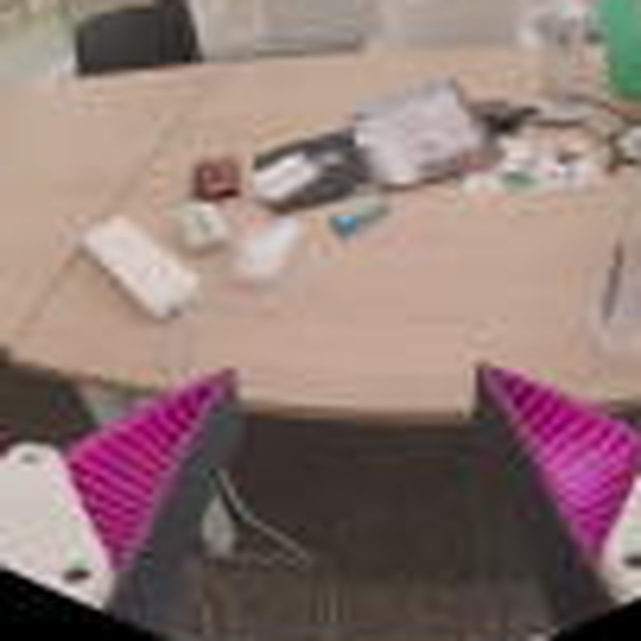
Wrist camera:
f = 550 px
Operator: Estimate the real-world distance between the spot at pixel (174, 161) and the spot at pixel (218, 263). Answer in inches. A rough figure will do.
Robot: 14 inches.
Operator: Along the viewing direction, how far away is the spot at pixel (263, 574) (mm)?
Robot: 1435 millimetres.
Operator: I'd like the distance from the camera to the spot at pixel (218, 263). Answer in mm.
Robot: 753 millimetres.
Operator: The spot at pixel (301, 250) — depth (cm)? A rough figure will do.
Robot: 75 centimetres.
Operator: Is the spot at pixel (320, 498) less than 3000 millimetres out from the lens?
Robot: Yes.
